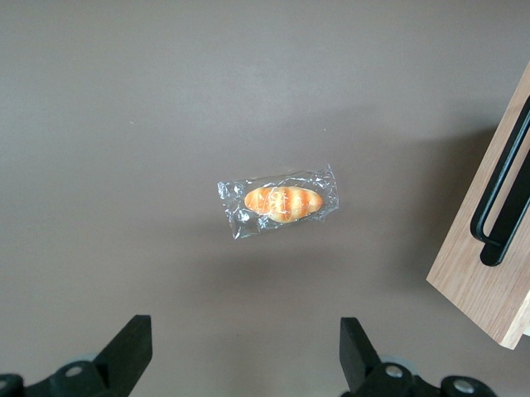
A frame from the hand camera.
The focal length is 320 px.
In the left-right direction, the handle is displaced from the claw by 10.1 inches to the right.
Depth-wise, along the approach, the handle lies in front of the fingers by 6.6 inches.
